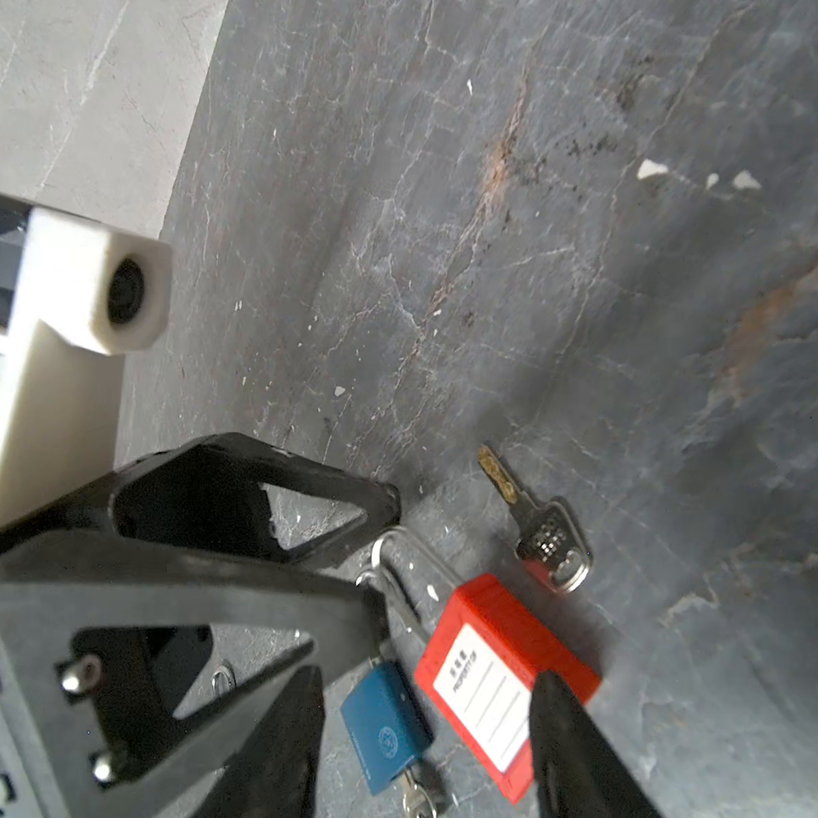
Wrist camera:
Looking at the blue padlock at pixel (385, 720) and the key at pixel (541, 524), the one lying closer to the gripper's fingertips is the key.
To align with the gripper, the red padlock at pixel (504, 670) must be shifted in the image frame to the left.
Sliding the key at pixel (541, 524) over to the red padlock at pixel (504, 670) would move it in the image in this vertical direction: down.
